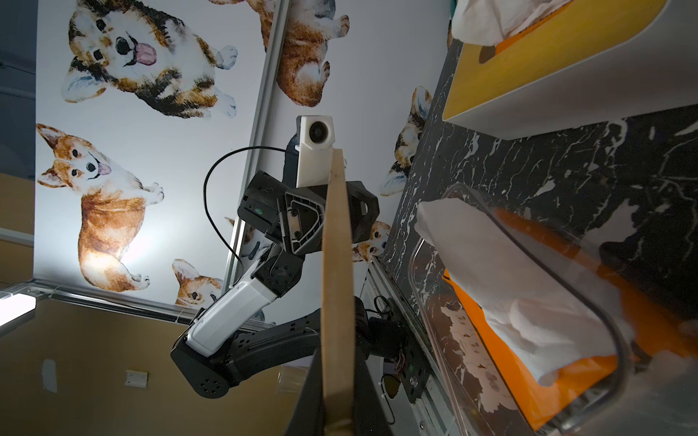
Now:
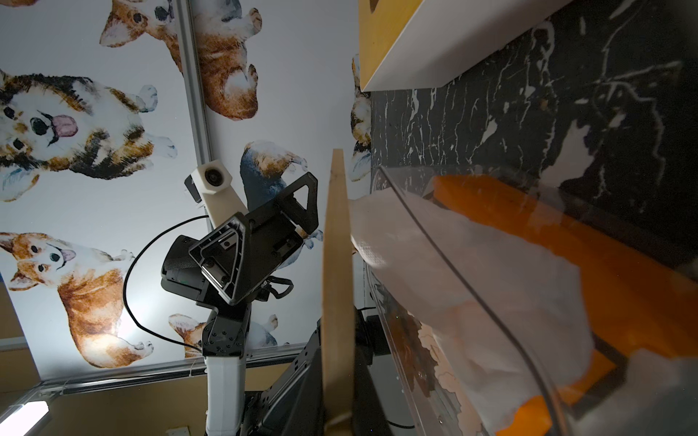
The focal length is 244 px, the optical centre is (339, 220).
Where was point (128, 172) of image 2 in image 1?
[186, 114]
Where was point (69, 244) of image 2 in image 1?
[109, 160]
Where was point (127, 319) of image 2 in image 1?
[135, 248]
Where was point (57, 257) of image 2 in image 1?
[92, 168]
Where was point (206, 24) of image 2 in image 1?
[300, 13]
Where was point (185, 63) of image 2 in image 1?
[272, 39]
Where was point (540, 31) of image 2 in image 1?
[614, 125]
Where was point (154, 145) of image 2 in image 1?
[218, 100]
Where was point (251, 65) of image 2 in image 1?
[326, 62]
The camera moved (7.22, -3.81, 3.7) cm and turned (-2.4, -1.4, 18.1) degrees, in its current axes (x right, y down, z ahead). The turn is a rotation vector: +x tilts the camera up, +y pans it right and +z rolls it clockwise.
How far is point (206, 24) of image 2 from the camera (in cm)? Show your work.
Match in image 1: (300, 13)
Lens distortion: small, but non-square pixels can throw off triangulation
Depth ≈ 55.8 cm
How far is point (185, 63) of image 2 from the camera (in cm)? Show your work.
Match in image 1: (272, 39)
Lens distortion: small, but non-square pixels can throw off triangulation
Depth ≈ 54.7 cm
